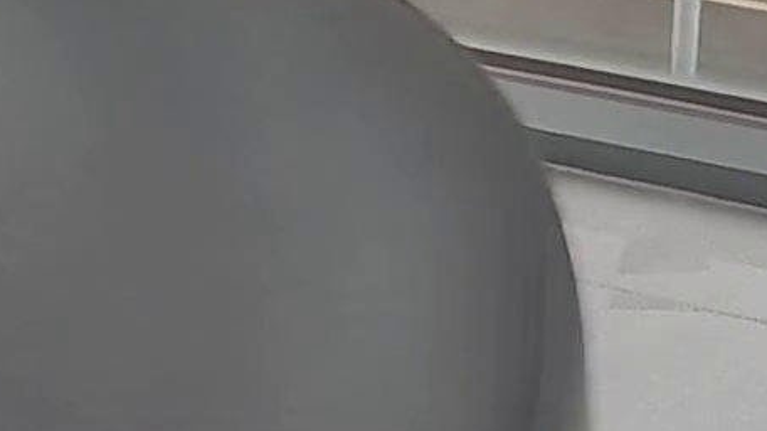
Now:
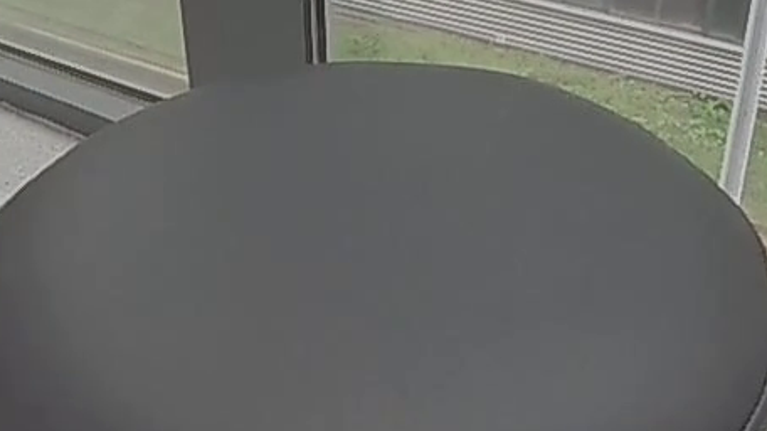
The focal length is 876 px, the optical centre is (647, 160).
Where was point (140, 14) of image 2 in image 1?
out of view
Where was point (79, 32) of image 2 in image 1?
out of view
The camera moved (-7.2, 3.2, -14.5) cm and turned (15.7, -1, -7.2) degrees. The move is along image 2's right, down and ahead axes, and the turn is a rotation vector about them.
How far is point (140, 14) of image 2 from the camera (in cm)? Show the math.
Same point in image 1: out of view, so can't triangulate
Depth ≈ 113.5 cm
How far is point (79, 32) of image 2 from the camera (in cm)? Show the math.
Same point in image 1: out of view, so can't triangulate
Depth ≈ 120.6 cm
